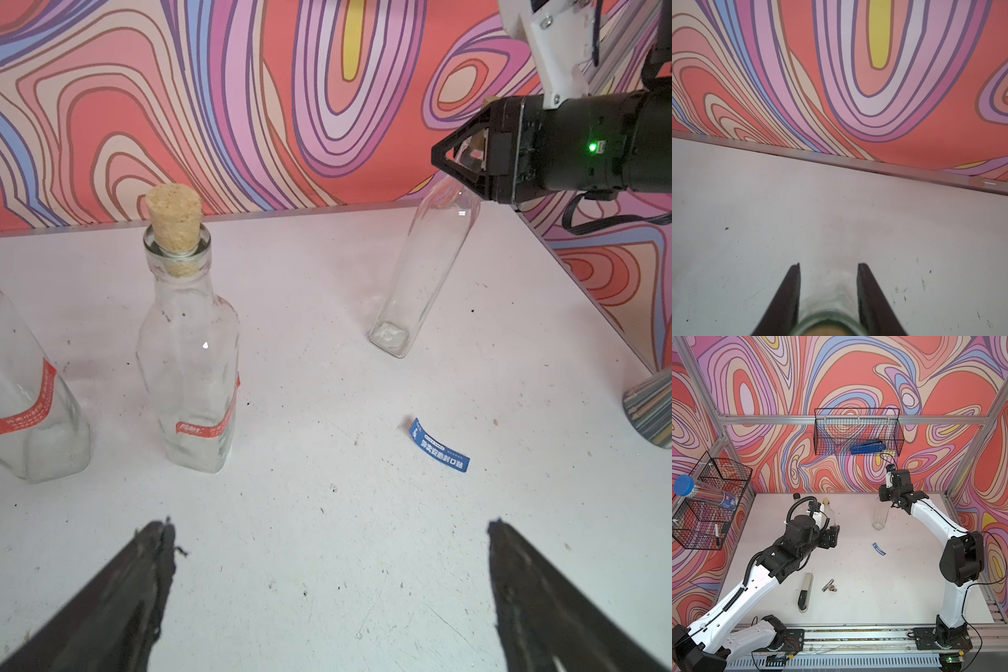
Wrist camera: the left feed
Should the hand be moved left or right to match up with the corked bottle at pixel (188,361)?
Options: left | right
left
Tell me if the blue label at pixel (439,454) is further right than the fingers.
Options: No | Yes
Yes
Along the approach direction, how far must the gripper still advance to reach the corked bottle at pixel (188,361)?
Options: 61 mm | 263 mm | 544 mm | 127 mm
127 mm
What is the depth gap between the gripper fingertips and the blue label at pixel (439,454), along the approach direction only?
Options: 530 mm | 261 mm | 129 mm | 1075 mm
261 mm
